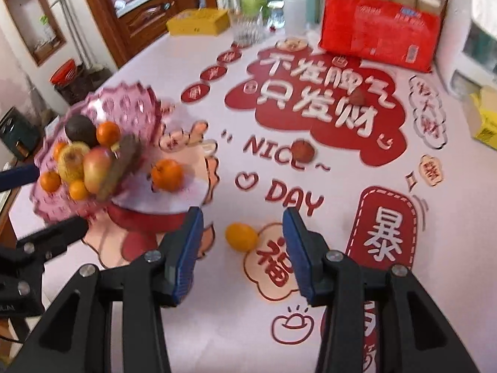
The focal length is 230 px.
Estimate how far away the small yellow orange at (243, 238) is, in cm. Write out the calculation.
True span ≈ 3.9 cm
Opposite edges: (225, 230), (257, 245)
Span in the image = √((257 − 225)² + (245 − 230)²) = 35 px
Distance = focal length × true span / span in the image = 230 × 3.9 / 35 = 25.6 cm
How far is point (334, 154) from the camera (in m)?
0.31
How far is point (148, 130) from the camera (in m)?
0.33
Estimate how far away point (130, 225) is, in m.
0.28
